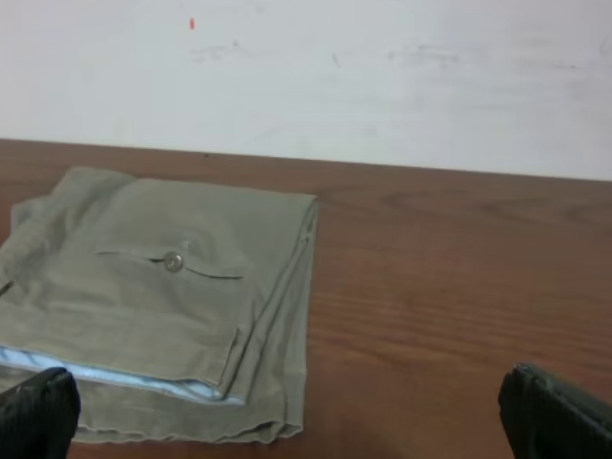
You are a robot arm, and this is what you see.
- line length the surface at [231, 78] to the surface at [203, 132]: 8.5 centimeters
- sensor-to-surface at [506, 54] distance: 52.2 centimeters
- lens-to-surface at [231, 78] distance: 55.7 centimeters
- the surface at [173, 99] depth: 57.7 centimeters
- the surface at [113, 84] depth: 57.2 centimeters
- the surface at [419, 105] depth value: 55.9 centimeters
